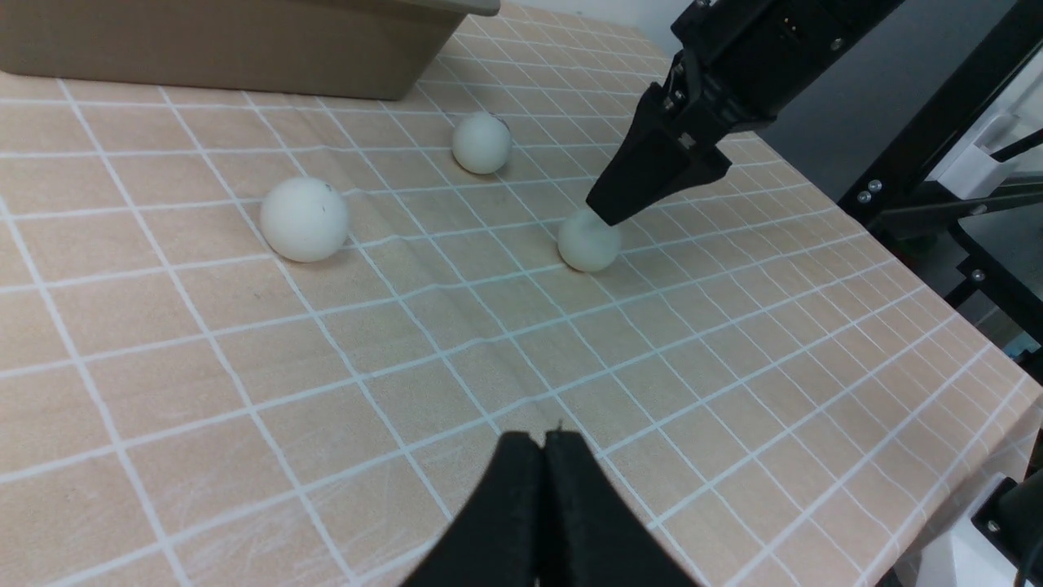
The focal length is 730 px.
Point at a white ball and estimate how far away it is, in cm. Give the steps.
Position in the image: (305, 206)
Edges: (260, 219), (348, 219)
Apparent size = 348 - 260 = 88 px
Physical size ≈ 3.8 cm
Depth = focal length · physical size / apparent size = 730 · 3.8 / 88 = 31.5 cm
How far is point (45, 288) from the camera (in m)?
0.28
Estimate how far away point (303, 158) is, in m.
0.41
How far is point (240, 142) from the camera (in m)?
0.39
